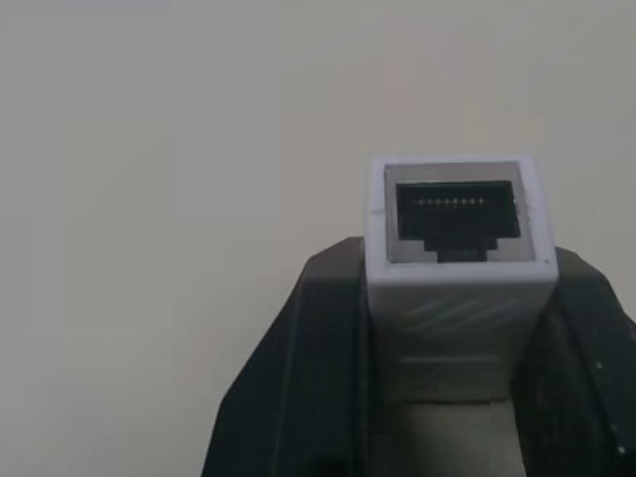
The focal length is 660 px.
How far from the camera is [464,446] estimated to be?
87 millimetres

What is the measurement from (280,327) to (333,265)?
13 millimetres

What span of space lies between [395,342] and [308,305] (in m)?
0.01

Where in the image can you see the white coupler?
[457,234]

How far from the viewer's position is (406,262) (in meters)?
0.07

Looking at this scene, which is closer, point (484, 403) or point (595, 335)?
point (595, 335)

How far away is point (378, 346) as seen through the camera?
0.261 ft

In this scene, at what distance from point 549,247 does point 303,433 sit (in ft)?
0.11

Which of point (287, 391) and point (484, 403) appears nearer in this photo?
point (287, 391)

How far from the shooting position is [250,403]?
65 mm

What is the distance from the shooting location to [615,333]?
65mm

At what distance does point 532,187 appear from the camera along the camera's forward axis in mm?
77

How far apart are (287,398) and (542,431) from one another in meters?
0.03

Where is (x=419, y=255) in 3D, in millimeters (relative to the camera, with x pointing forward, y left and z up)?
(73, -11, -2)

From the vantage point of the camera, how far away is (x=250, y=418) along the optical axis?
0.06 meters

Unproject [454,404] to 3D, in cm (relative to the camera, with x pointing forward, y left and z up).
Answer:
(8.9, -1.9, -2.3)

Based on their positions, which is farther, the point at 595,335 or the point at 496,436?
the point at 496,436

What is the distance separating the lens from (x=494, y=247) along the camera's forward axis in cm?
7.2
